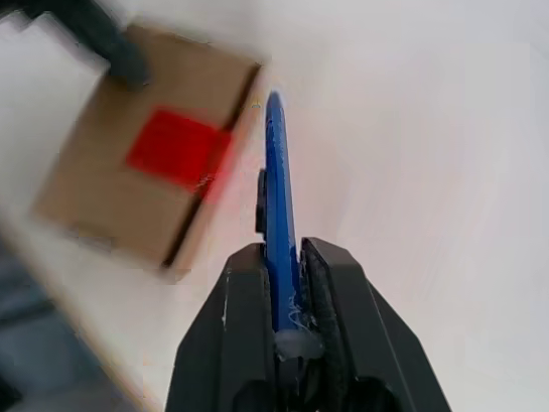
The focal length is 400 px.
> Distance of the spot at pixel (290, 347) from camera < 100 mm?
Yes.
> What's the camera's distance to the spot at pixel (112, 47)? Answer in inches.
Looking through the camera, the spot at pixel (112, 47) is about 9 in away.
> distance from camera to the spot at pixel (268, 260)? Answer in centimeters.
From the viewpoint of this photo, the spot at pixel (268, 260) is 8 cm away.
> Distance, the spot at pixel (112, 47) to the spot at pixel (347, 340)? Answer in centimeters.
The real-world distance between the spot at pixel (112, 47) and the spot at pixel (347, 340) is approximately 22 cm.
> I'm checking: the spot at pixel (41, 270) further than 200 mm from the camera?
Yes.
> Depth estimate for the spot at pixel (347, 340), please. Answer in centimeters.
Seen from the camera, the spot at pixel (347, 340) lies at a depth of 6 cm.
